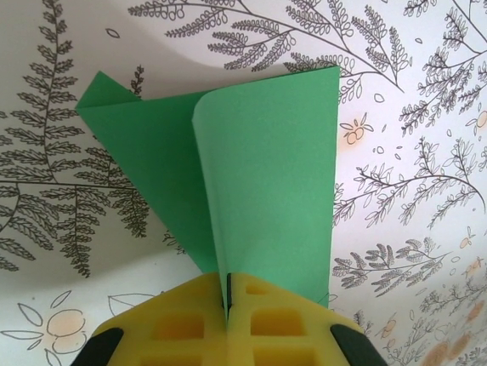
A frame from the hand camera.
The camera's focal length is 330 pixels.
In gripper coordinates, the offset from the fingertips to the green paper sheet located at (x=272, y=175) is 1.6cm to the right, 2.0cm up and 3.1cm forward.
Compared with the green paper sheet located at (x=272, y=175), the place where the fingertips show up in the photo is lower.
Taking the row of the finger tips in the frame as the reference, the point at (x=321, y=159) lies above it.
